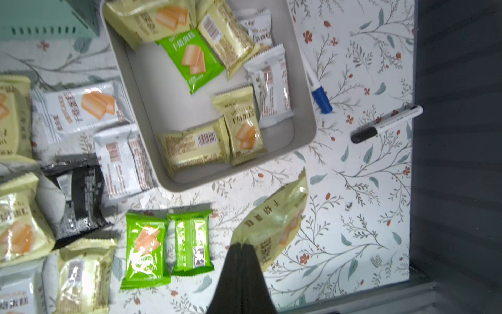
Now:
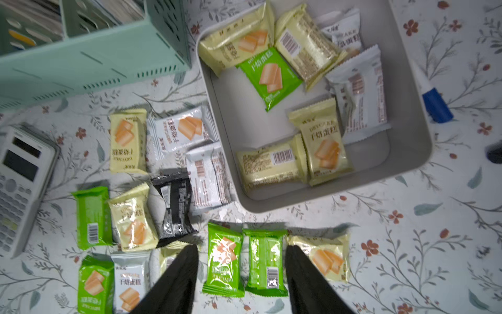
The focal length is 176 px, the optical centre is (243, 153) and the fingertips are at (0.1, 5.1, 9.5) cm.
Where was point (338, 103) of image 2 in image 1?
[255, 91]
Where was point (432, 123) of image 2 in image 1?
[320, 113]
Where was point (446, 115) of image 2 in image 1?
[328, 108]
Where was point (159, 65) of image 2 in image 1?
[48, 23]
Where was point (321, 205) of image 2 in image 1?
[243, 183]
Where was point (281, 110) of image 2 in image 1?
[205, 93]
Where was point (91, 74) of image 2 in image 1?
out of view
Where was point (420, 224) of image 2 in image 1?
[313, 191]
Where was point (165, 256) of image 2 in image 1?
[66, 260]
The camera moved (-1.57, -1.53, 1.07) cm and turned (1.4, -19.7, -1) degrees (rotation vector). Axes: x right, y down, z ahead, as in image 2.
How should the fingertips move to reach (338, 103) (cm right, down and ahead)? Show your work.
In image 1: (255, 91)
Lens distortion: small
Corrected for the turn = (255, 91) rotated by (-1.4, 19.7, 1) degrees = (321, 91)
Parallax in x = 321 - 338 = -17 px
Pixels from centre = 321 - 243 = 78 px
Depth = (focal length * move right - pixels from centre * move ahead) / parallax = (176 * (-1.57) - 78 * 1.07) / (-17) = (-276.32 - 83.46) / (-17) = -359.78 / (-17) = 21.2 cm
Right of the camera ≈ 11.5 cm
Down from the camera ≈ -5.6 cm
From the fingertips = (right, down, depth) - fingertips = (11.5, -5.6, 21.2) - (0.1, 5.1, 9.5) = (11.4, -10.7, 11.7) cm
If I closed now, would that point be between the fingertips? no
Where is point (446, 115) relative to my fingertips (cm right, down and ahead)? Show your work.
In image 1: (328, 108)
Lens distortion: small
Corrected for the turn = (328, 108) rotated by (-1.4, 19.7, 1) degrees = (422, 103)
Parallax in x = 422 - 446 = -24 px
Pixels from centre = 422 - 243 = 179 px
Depth = (focal length * move right - pixels from centre * move ahead) / parallax = (176 * (-1.57) - 179 * 1.07) / (-24) = (-276.32 - 191.53) / (-24) = -467.85 / (-24) = 19.5 cm
Right of the camera ≈ 22.6 cm
Down from the camera ≈ -4.0 cm
From the fingertips = (right, down, depth) - fingertips = (22.6, -4.0, 19.5) - (0.1, 5.1, 9.5) = (22.5, -9.1, 10.0) cm
If I closed now, would that point be between the fingertips? no
